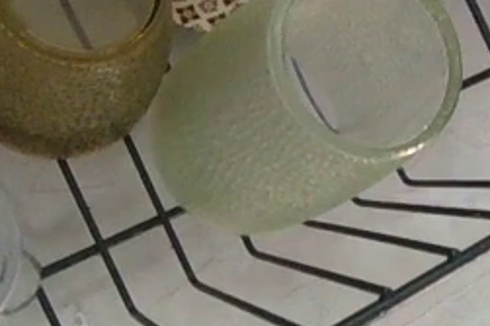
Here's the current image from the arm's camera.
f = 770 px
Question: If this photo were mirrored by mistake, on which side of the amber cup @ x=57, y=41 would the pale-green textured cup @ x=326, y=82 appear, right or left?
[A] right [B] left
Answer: [B] left

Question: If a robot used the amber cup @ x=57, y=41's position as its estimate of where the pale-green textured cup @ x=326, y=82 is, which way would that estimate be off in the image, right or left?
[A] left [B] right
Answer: [A] left

